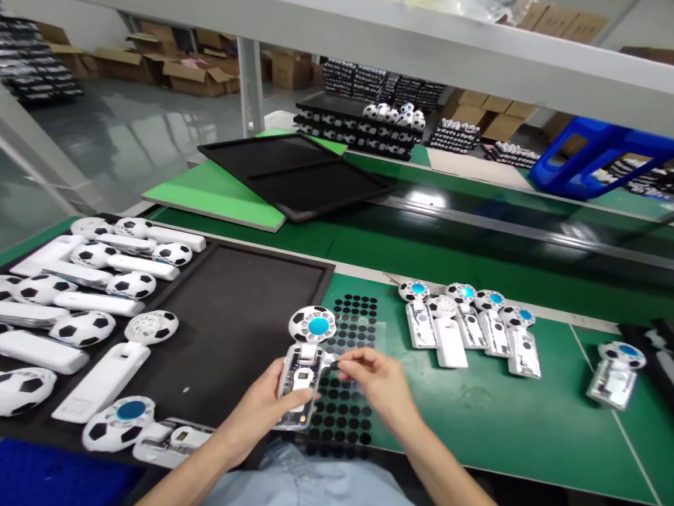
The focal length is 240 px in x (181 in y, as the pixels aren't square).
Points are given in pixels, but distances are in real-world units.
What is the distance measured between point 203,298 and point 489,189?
1258 mm

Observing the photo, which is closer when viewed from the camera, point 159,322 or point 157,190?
point 159,322

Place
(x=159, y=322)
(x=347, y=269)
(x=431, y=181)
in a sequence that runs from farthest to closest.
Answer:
1. (x=431, y=181)
2. (x=347, y=269)
3. (x=159, y=322)

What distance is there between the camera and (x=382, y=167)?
118.9 cm

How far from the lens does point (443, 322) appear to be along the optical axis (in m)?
0.478

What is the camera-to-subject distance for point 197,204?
0.635 meters

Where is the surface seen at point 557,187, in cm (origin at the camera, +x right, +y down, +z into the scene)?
(103.2, -40.3, 107.2)

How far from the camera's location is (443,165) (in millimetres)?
1123

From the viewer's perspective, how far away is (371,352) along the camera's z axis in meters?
0.309

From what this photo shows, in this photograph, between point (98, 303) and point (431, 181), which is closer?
point (98, 303)

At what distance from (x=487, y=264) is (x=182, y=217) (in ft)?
2.774

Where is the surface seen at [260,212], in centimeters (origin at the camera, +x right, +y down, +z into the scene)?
(-20.0, -14.1, 63.8)

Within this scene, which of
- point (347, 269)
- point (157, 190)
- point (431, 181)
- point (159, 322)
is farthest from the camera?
point (431, 181)

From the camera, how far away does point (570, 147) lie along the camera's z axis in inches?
100.30

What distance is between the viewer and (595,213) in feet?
3.537

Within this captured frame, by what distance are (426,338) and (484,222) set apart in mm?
615

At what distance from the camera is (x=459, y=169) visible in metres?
1.126

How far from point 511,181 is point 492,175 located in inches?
3.75

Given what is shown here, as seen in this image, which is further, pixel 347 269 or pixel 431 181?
pixel 431 181

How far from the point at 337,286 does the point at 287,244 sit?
199mm

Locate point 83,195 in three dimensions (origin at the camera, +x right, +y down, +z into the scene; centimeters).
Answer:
(-50.6, -15.4, 49.8)

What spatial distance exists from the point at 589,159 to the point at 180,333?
1.627 meters

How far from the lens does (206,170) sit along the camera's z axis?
742mm
